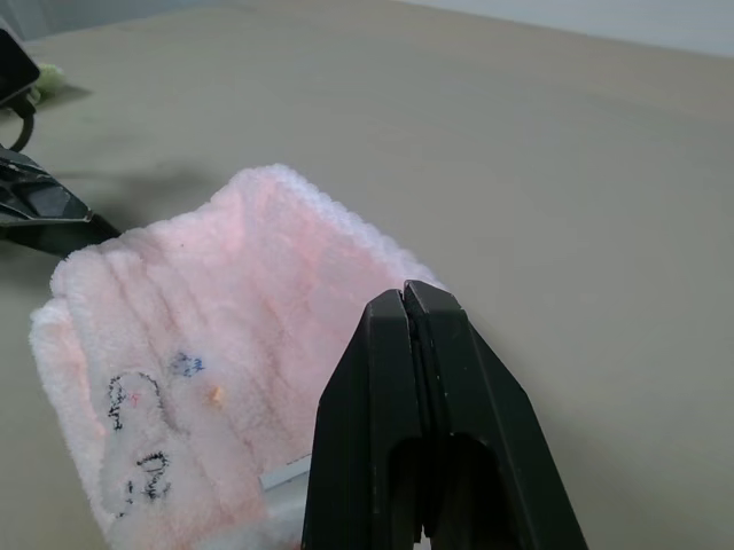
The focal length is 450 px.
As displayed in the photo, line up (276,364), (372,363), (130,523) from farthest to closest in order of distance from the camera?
1. (276,364)
2. (130,523)
3. (372,363)

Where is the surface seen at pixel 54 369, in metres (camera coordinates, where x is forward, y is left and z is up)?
(0.153, 0.105, -0.033)

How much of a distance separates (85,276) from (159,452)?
85mm

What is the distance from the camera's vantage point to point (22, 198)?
0.193 m

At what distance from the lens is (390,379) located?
64mm

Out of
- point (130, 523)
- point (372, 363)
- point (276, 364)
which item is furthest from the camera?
point (276, 364)

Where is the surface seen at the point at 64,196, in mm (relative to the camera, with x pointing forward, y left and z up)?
(203, 134, 35)

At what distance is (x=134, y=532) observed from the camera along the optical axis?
0.111 metres

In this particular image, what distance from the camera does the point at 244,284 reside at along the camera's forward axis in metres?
0.184

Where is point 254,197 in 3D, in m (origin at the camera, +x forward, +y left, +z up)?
(0.207, 0.049, 0.035)

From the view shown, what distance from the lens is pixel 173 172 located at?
0.309 metres

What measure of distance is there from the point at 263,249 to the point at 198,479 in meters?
0.097

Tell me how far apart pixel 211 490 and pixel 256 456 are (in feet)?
0.049

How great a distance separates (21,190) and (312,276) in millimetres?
135

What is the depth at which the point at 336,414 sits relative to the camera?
0.205 feet

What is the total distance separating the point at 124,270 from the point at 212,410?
0.079 m

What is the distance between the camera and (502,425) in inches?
2.37

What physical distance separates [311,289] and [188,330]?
0.156 ft

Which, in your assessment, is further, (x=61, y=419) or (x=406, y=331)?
(x=61, y=419)

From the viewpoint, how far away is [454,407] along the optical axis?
60 millimetres

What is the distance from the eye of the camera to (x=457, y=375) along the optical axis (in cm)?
6.5

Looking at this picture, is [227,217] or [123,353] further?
[227,217]
